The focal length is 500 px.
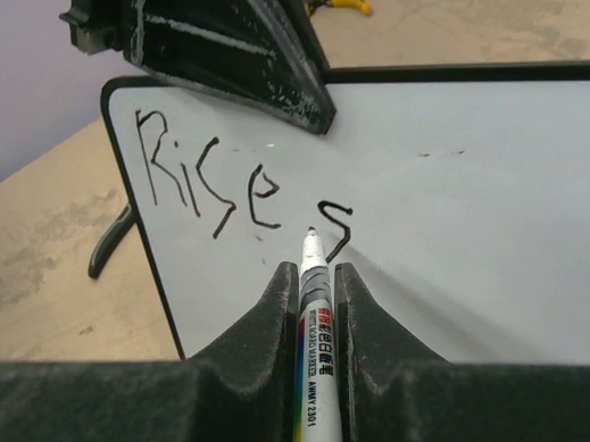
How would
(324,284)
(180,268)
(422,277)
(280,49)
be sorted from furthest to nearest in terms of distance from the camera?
(180,268), (422,277), (280,49), (324,284)

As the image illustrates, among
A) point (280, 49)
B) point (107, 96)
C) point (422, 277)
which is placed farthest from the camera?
point (107, 96)

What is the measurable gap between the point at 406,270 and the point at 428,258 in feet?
0.04

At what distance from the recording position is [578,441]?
0.097 feet

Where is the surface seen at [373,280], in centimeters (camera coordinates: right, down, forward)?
(3.5, 2.7, 22.1)

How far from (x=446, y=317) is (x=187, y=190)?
14.3 centimetres

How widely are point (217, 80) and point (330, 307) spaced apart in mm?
119

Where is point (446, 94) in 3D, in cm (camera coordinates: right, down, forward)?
(5.3, -4.4, 16.9)

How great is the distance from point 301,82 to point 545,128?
0.09 metres

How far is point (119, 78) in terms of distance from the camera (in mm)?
251

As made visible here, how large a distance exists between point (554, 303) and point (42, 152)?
710 millimetres

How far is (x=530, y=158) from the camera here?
0.16 metres

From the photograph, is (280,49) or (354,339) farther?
(280,49)

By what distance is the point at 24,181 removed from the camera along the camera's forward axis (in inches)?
25.57

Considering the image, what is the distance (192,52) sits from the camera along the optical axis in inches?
7.91

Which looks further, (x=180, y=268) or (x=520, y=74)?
(x=180, y=268)

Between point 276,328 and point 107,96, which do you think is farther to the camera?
point 107,96

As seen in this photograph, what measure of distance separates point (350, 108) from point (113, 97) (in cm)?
13.4

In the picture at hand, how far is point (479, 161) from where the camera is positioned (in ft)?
0.56

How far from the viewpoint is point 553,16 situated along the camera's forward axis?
1.650ft

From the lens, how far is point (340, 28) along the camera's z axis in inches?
24.76

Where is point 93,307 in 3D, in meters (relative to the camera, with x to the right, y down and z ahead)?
(-0.183, 0.079, 0.460)

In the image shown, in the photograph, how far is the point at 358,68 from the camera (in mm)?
184
